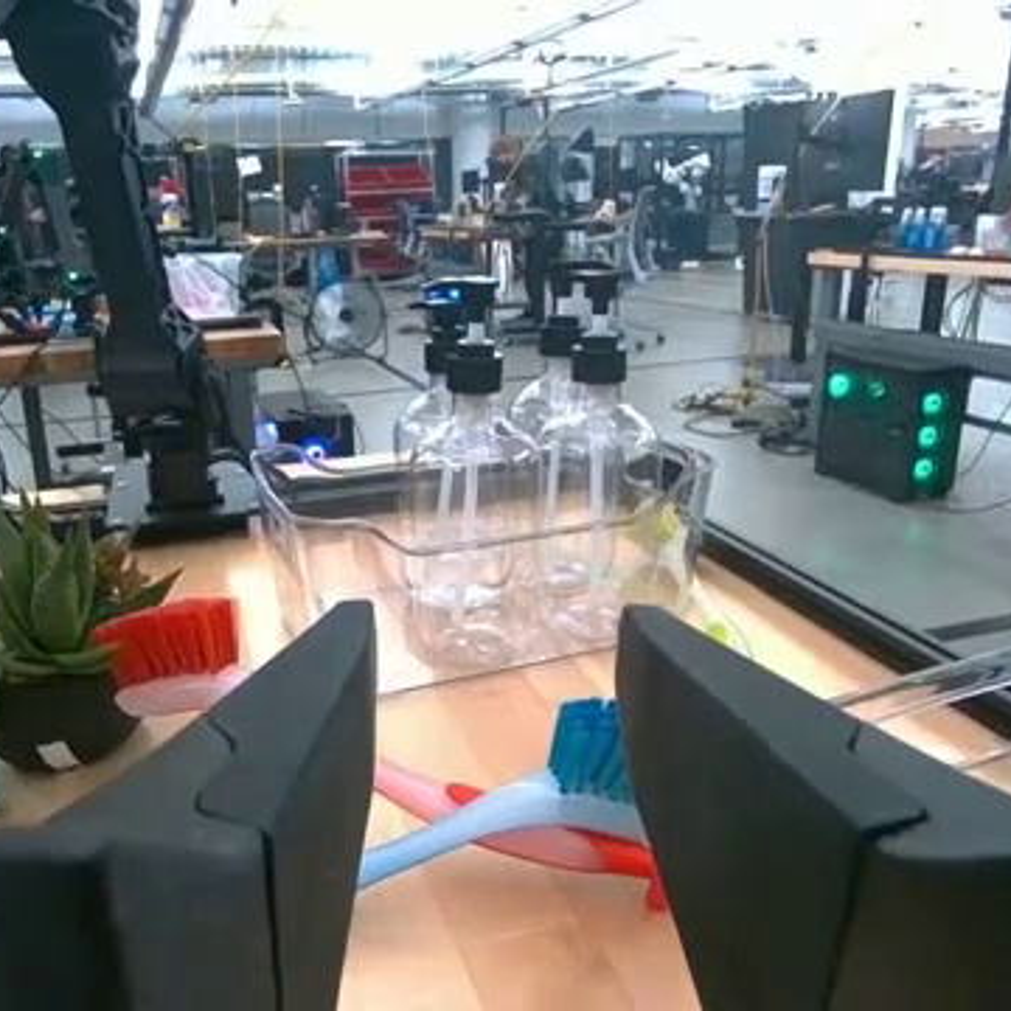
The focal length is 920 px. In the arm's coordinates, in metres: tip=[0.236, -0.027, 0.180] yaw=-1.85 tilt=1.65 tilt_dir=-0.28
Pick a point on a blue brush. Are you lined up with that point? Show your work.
Blue brush: pixel (574, 796)
Going straight down, the gripper lands: below the image
Gap right in the image ≈ 0.044 m
Gap up in the image ≈ 0.195 m
Image right, in the arm's axes = (cos(yaw), sin(yaw)) = (cos(-1.85), sin(-1.85)) = (-0.276, -0.961)
Image up, in the arm's axes = (-sin(yaw), cos(yaw)) = (0.961, -0.276)
Move = gap right × image right + gap up × image up = 0.044 × (-0.276, -0.961) + 0.195 × (0.961, -0.276) = (0.175, -0.096) m
Goal = tip + move = (0.236, -0.027) + (0.175, -0.096) = (0.411, -0.123) m
Distance to move = √(0.175² + (-0.096)²) = 0.200 m
Lined up (within 0.02 m)? 0.200 ≥ 0.02, so no
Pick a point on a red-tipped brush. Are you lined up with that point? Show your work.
Red-tipped brush: pixel (175, 661)
Going straight down, the gripper lands: below the image
Gap right in the image ≈ -0.116 m
Gap up in the image ≈ 0.260 m
Image right, in the arm's axes = (cos(yaw), sin(yaw)) = (cos(-1.85), sin(-1.85)) = (-0.276, -0.961)
Image up, in the arm's axes = (-sin(yaw), cos(yaw)) = (0.961, -0.276)
Move = gap right × image right + gap up × image up = -0.116 × (-0.276, -0.961) + 0.260 × (0.961, -0.276) = (0.282, 0.040) m
Goal = tip + move = (0.236, -0.027) + (0.282, 0.040) = (0.518, 0.013) m
Distance to move = √(0.282² + 0.040²) = 0.285 m
Lined up (within 0.02 m)? 0.285 ≥ 0.02, so no
